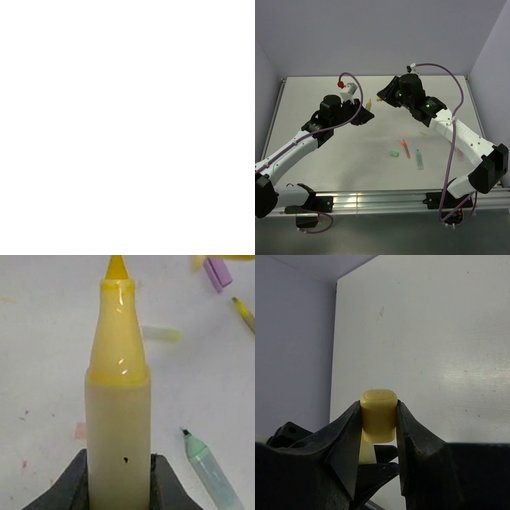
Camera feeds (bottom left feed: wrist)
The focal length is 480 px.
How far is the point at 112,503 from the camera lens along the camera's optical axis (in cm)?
10.7

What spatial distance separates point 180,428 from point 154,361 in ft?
0.23

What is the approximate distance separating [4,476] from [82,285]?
0.626 feet

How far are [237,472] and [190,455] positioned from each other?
0.07 meters

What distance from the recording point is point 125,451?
0.343ft

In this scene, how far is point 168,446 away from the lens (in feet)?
1.48

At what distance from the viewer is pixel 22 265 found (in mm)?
421

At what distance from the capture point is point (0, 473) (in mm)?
359

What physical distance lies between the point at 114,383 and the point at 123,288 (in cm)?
2.0

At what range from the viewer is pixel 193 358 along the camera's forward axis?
499 millimetres

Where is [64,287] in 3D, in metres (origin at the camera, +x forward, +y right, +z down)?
(0.438, -0.056, -0.085)

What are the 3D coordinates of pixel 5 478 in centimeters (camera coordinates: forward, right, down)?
(36.0, -9.1, 7.2)

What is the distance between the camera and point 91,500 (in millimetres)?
111

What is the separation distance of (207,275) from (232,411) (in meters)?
0.16

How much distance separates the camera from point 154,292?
0.50 m

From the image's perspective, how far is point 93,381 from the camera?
10.2 cm

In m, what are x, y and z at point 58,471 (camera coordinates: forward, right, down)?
(0.384, -0.055, 0.071)

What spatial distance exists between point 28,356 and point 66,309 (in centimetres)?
6.1
